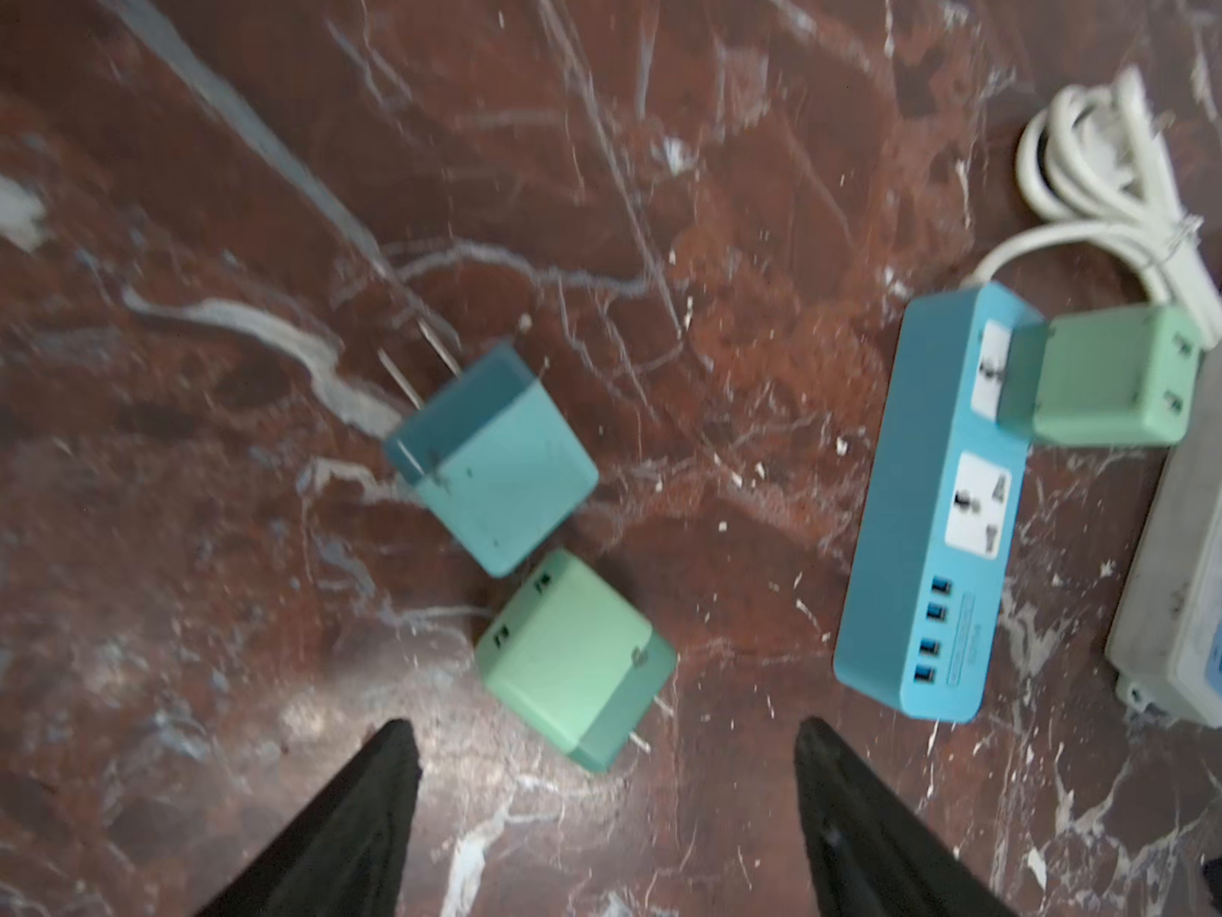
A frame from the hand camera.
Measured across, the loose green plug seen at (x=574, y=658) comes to 2 inches.
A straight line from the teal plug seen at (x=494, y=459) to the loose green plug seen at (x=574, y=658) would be 2 inches long.
